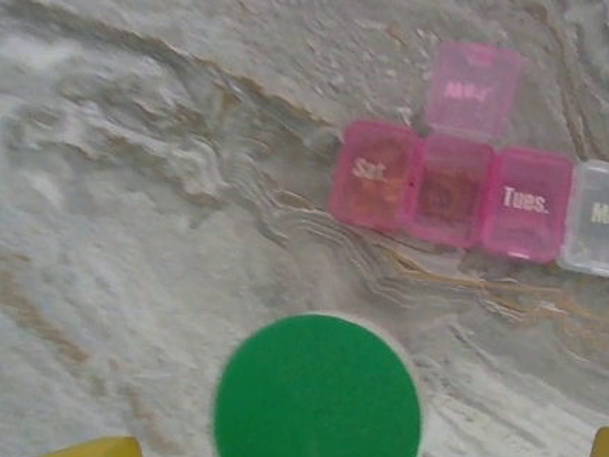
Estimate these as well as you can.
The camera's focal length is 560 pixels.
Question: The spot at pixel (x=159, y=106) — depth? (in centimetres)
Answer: Depth: 25.1 centimetres.

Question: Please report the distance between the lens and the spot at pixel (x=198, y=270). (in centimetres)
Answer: Around 23.2 centimetres.

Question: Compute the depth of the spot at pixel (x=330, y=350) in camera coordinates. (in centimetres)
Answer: 10.8 centimetres or so.

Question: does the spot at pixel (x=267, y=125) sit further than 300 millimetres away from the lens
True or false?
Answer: false

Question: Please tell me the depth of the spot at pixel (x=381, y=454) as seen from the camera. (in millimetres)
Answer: 101 millimetres or so.

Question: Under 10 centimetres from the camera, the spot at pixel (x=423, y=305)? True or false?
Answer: false

